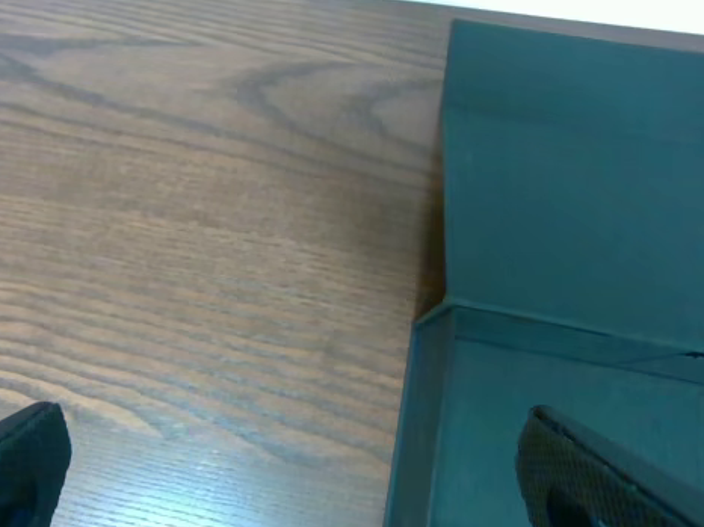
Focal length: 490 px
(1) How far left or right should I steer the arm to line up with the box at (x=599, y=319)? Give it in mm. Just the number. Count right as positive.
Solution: +153
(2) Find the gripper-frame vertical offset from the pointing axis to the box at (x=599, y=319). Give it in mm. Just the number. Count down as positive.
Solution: +61
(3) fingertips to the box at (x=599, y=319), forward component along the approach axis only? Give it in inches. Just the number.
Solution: 5.2
